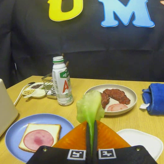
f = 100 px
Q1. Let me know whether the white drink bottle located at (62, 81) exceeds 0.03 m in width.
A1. Yes.

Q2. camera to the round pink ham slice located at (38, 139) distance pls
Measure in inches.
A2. 7.5 in.

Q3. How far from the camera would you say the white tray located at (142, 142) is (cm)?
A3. 19.5 cm.

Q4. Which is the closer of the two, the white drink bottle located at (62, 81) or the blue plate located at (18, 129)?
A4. The blue plate.

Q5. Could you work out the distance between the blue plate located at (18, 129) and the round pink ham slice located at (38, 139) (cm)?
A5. 9.5 cm.

